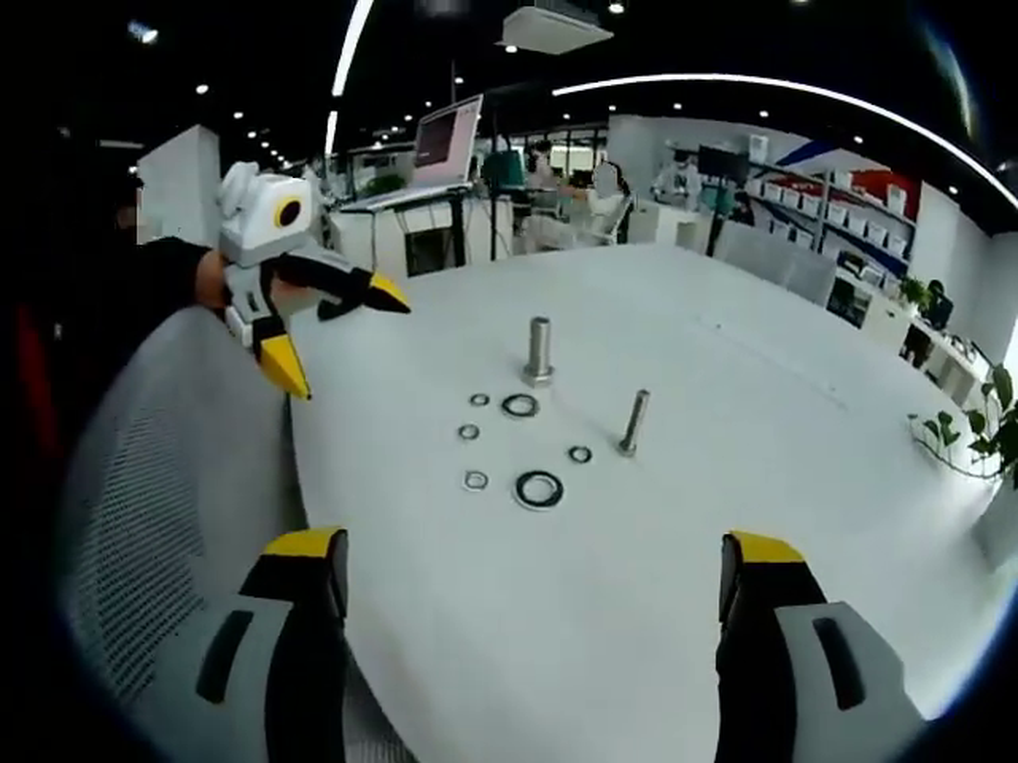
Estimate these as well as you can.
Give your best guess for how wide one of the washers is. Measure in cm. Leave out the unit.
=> 3.5
